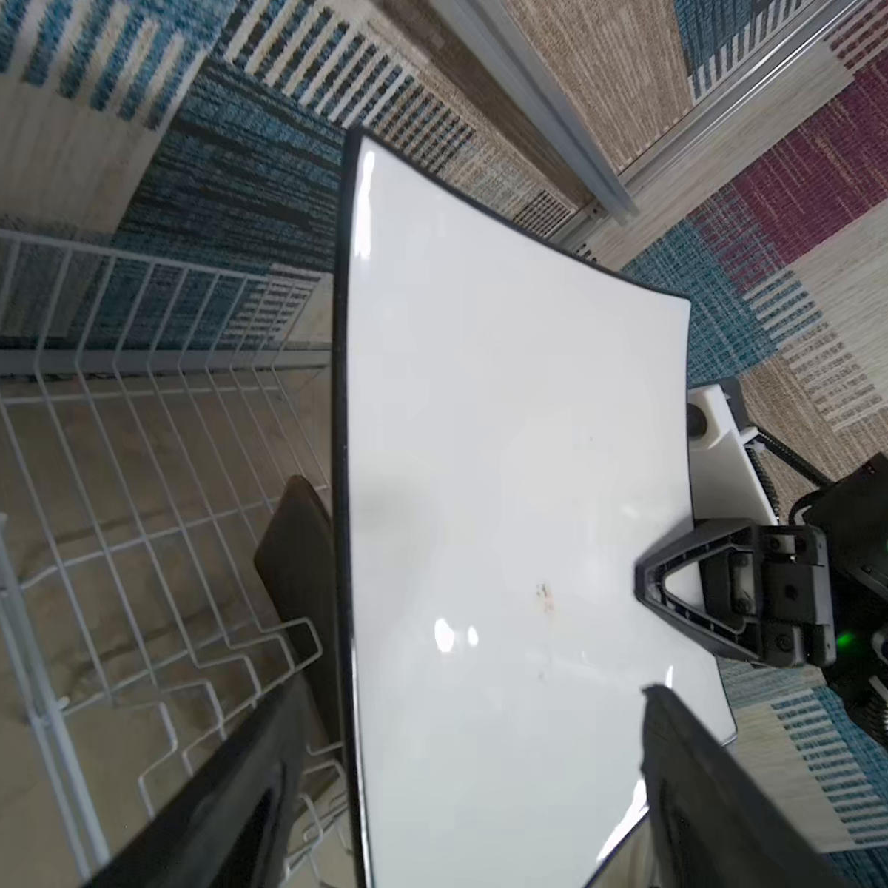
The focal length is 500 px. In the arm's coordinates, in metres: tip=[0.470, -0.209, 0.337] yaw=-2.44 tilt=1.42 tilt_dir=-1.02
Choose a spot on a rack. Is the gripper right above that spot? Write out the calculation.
Rack: pixel (133, 504)
Going straight down, the gripper lands at: (342, 775)
Gap right in the image ~ -0.049 m
Gap up in the image ~ 0.218 m
Image right, in the arm's axes = (cos(yaw), sin(yaw)) = (cos(-2.44), sin(-2.44)) = (-0.764, -0.645)
Image up, in the arm's axes = (-sin(yaw), cos(yaw)) = (0.645, -0.764)
Move = gap right * image right + gap up * image up = -0.049 * (-0.764, -0.645) + 0.218 * (0.645, -0.764) = (0.178, -0.135) m
Target = tip + move = (0.470, -0.209) + (0.178, -0.135) = (0.648, -0.344) m
Length of the move = sqrt(0.178**2 + (-0.135)**2) = 0.223 m
Lined up (within 0.02 m)? 0.223 >= 0.02, so no
